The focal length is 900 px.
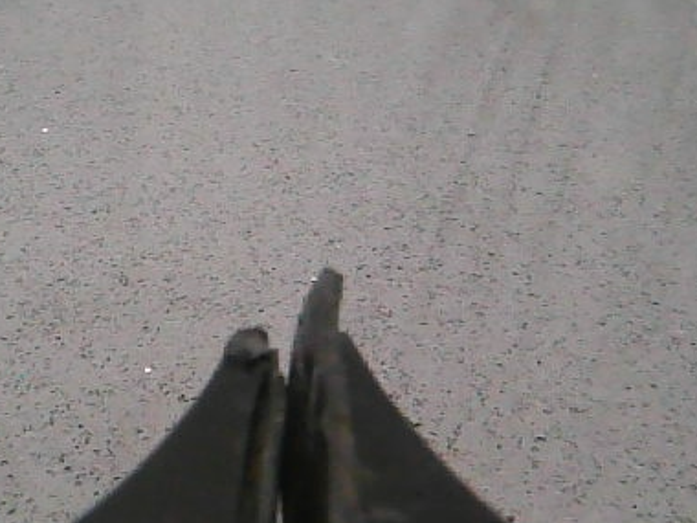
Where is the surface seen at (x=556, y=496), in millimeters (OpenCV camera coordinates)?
(73, 82, 329)

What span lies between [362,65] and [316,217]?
21.2 centimetres

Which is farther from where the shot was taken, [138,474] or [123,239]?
[123,239]

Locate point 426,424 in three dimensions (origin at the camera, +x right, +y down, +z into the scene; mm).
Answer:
(29, 62, 352)

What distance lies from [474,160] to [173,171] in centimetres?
17.6

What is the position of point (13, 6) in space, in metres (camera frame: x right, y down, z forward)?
(-0.267, -0.203, 0.694)

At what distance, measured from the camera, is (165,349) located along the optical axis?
37.5cm

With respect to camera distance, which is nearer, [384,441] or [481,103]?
[384,441]

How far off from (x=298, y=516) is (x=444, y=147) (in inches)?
17.99

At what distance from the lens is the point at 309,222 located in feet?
1.52

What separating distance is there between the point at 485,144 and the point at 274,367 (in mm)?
457

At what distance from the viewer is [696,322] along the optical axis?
41.8 centimetres

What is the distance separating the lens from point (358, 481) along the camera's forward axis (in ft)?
0.27

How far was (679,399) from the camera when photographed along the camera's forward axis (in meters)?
0.38

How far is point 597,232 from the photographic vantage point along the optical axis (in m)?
0.48

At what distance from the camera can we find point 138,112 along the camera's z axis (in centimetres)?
55.4

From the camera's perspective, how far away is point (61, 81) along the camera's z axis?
1.919ft

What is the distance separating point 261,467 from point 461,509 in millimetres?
23

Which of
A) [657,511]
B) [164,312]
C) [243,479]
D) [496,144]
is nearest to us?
[243,479]

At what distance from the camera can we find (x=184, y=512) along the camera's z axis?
0.07 m

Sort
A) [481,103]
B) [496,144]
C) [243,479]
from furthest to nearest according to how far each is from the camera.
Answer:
[481,103], [496,144], [243,479]

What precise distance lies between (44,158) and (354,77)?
22.7 cm
